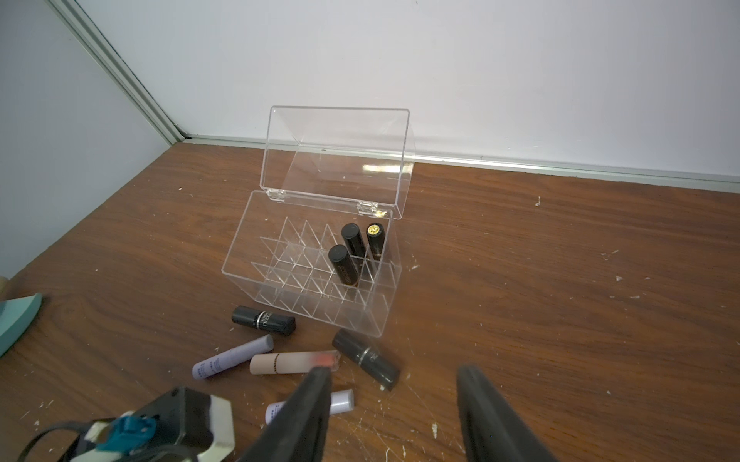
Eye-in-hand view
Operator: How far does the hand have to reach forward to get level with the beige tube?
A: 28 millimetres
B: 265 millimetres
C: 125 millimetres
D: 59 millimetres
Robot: C
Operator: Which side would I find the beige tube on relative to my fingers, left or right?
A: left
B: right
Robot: A
